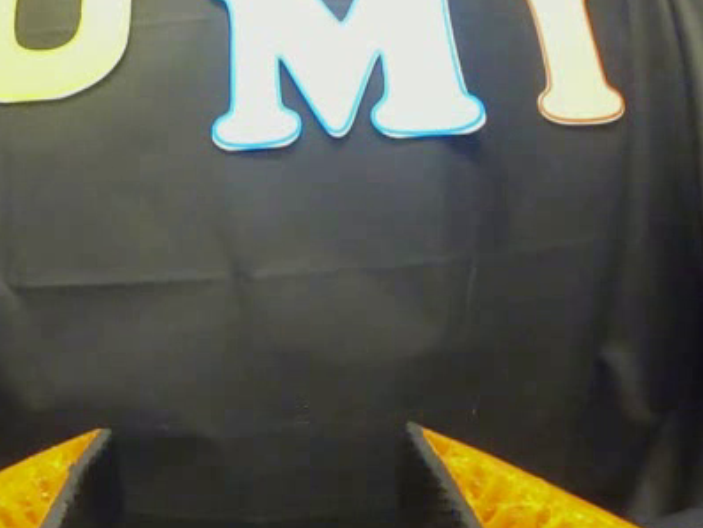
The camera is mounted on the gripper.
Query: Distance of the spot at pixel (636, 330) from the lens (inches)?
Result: Around 32.1 inches
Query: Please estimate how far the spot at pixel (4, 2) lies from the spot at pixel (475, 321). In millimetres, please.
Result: Around 837 millimetres
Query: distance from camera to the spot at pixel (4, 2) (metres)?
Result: Around 0.633 metres
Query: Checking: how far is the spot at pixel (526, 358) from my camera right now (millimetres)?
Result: Around 786 millimetres
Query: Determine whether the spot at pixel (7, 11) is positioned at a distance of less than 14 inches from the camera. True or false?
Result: False
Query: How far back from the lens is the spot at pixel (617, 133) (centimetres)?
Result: Around 80.3 centimetres
